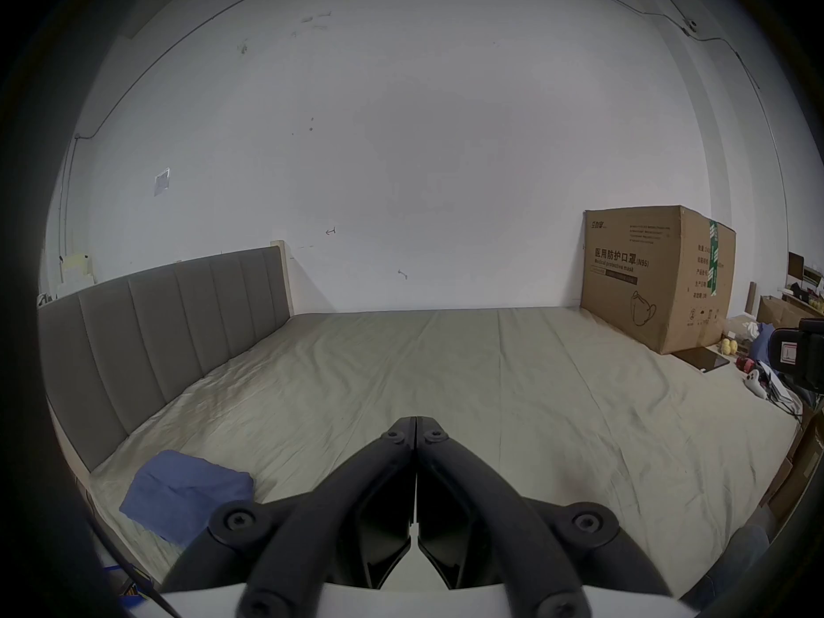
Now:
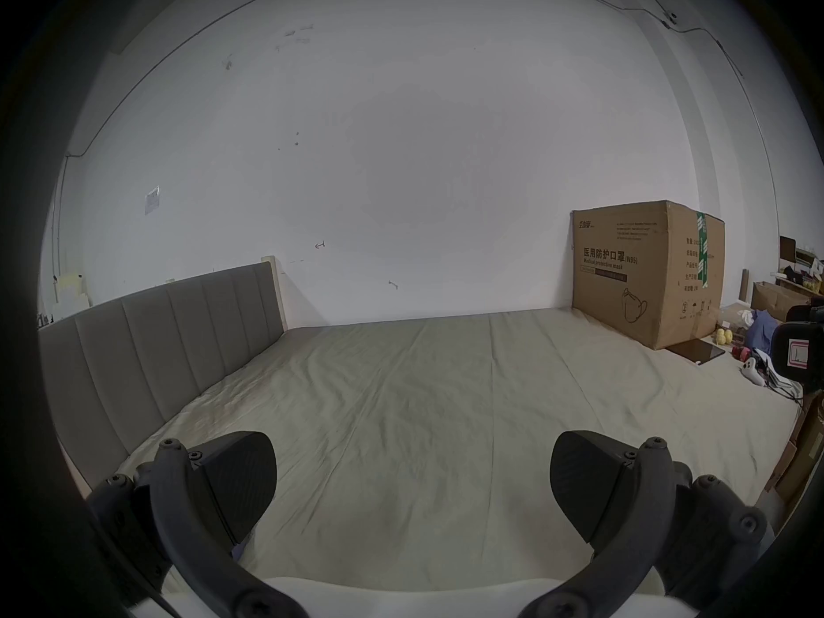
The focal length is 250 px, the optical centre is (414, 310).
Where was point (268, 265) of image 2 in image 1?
[277, 249]
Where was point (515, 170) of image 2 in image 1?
[530, 166]
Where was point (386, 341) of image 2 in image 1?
[393, 330]
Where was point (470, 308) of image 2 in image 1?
[479, 302]
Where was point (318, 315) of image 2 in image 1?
[325, 301]
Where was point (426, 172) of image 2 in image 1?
[441, 163]
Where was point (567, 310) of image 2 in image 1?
[576, 309]
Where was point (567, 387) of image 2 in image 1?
[575, 385]
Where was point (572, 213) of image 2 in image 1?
[585, 213]
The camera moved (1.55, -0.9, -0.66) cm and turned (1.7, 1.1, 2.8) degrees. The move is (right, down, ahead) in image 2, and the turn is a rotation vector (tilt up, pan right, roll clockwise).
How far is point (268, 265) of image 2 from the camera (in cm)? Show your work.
In image 1: (277, 249)
Lens distortion: too large to triangulate
Estimated depth ≈ 106.1 cm
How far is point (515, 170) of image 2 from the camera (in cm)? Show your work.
In image 1: (530, 166)
Lens distortion: too large to triangulate
Estimated depth ≈ 99.4 cm
